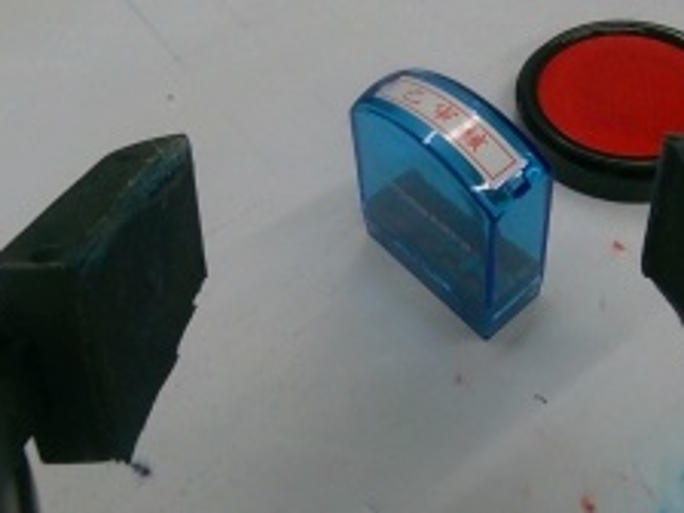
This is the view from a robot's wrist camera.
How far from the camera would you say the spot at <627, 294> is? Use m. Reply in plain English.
The spot at <627, 294> sits 0.175 m from the camera.
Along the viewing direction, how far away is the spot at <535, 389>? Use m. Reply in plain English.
The spot at <535, 389> appears at a camera distance of 0.166 m.
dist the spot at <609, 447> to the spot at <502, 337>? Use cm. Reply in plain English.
Taking depth into account, the spot at <609, 447> and the spot at <502, 337> are 3.7 cm apart.
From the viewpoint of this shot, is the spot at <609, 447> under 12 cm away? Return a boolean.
false
